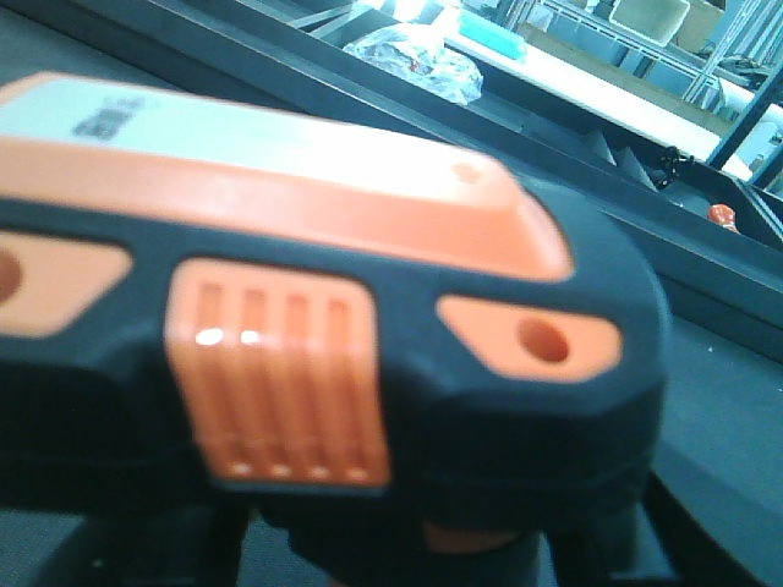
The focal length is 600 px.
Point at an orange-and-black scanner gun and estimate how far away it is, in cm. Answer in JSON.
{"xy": [329, 319], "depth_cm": 5.7}
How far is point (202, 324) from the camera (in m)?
0.055
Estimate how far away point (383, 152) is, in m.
0.082
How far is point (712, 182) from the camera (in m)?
1.618
